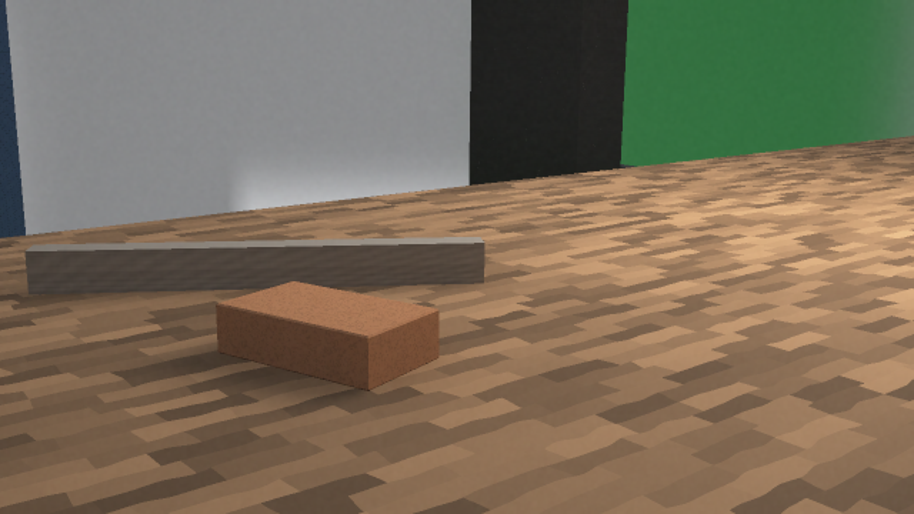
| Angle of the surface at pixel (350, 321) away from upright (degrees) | 90 |
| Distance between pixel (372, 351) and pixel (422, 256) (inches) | 6.9 |
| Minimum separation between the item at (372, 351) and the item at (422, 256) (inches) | 3.0 |
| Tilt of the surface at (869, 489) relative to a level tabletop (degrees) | 0 |
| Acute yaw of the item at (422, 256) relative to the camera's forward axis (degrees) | 82 |
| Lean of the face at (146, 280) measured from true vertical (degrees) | 0 |
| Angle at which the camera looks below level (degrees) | 13 |
